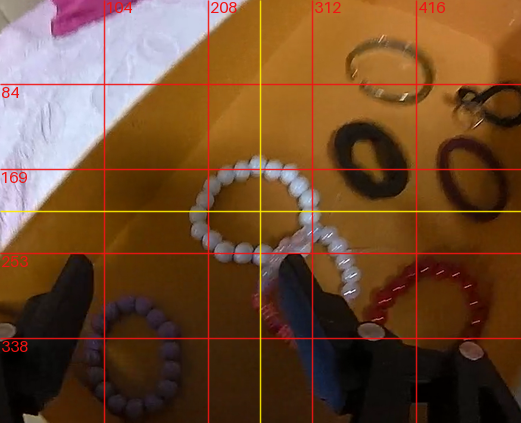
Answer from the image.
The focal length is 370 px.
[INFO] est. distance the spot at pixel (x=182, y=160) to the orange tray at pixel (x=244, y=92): 0.065 meters
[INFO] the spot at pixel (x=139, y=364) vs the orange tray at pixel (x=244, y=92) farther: the orange tray at pixel (x=244, y=92)
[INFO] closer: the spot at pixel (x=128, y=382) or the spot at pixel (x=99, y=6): the spot at pixel (x=128, y=382)
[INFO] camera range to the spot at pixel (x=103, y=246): 0.179 meters
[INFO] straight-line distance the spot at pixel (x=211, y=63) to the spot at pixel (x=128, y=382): 0.171 meters
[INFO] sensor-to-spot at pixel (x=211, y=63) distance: 0.191 meters
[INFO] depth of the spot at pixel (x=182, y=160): 0.206 meters
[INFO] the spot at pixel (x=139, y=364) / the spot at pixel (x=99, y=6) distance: 0.338 meters
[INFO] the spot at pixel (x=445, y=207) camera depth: 0.180 meters
